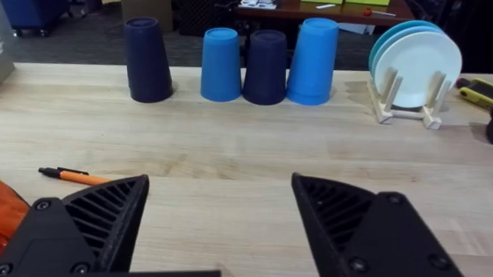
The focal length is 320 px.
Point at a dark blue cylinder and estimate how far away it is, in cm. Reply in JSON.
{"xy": [146, 58], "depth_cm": 49.7}
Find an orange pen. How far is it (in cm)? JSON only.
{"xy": [70, 174], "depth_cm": 39.7}
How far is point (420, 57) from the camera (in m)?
0.470
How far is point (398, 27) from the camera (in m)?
0.495
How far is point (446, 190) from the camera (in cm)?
38.5
